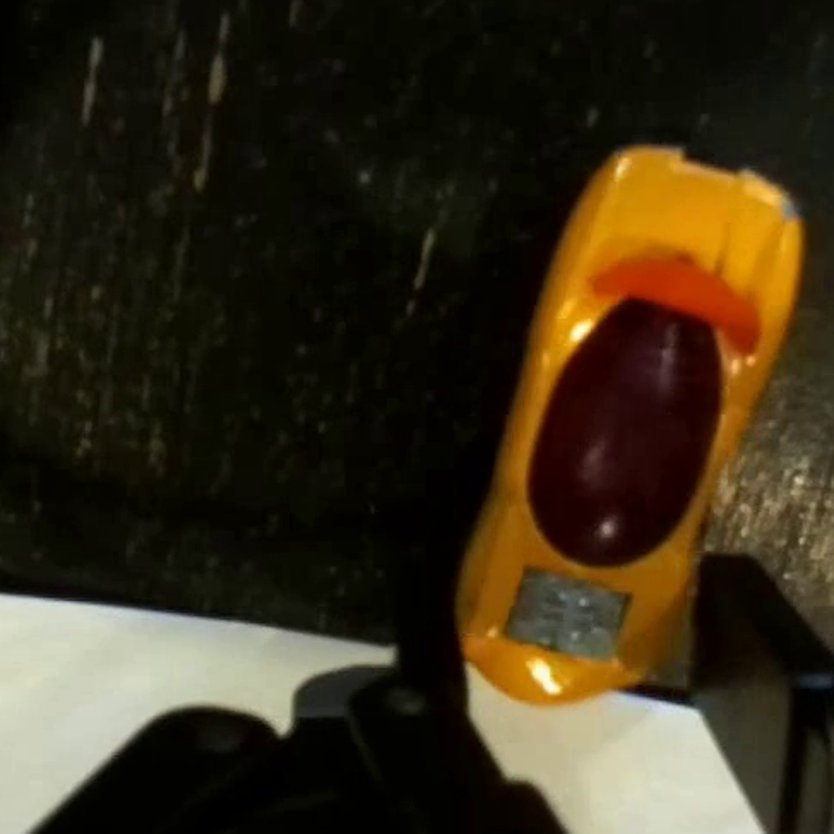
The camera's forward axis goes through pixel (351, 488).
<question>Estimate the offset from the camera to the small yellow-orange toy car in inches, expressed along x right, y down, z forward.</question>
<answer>[1.2, -0.3, 5.6]</answer>
